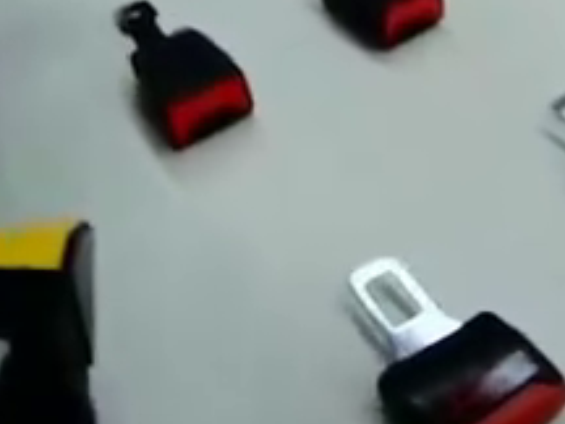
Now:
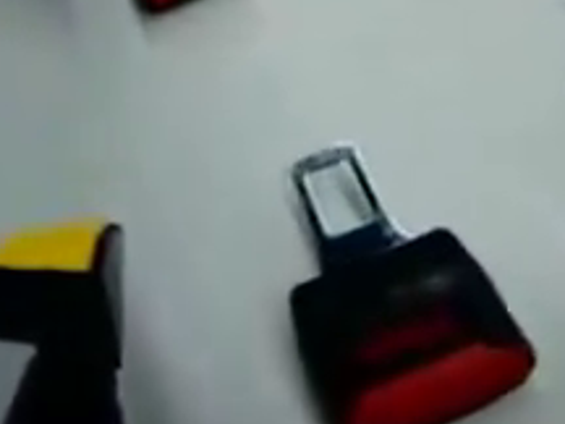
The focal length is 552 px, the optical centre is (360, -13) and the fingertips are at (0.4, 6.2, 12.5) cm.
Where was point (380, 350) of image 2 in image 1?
[456, 407]
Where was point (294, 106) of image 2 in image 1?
[322, 226]
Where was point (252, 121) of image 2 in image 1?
[290, 246]
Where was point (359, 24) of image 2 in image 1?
[366, 154]
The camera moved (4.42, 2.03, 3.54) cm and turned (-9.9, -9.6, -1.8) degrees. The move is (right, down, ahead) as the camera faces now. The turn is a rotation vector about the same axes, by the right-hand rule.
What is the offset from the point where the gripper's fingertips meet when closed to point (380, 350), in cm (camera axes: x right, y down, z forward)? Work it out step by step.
Match in image 1: (456, 407)
Lens distortion: too large to triangulate
Depth by eye ≈ 10.1 cm
Right of the camera ≈ 0.4 cm
Down from the camera ≈ 7.9 cm
Offset = (right, down, depth) - fingertips = (0.4, 7.9, 10.1) - (0.4, 6.2, 12.5) = (0.0, 1.7, -2.4) cm
If I closed now, would that point be between the fingertips? maybe
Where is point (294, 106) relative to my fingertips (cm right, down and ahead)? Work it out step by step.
Match in image 1: (322, 226)
Lens distortion: large, but it mostly cancels out here
Without the rotation = (322, 226) rotated by (9.9, 9.6, 1.8) degrees = (409, 120)
Disparity in x = 409 - 294 = 115 px
Pixels from centre = 409 - 360 = 49 px
Depth = (focal length · move right - pixels from centre · move ahead) / disparity = (552 · 4.42 - 49 · 3.54) / 115 = (2439.84 - 173.46) / 115 = 2266.38 / 115 = 19.7 cm
Right of the camera = (x - centre x) · depth / focal length = (294 - 360) · 19.7 / 552 = -2.4 cm
Down from the camera = (y - centre y) · depth / focal length = (106 - (-13)) · 19.7 / 552 = 4.2 cm
Offset = (right, down, depth) - fingertips = (-2.4, 4.2, 19.7) - (0.4, 6.2, 12.5) = (-2.8, -2.0, 7.2) cm
If I closed now, would that point be between the fingertips? no
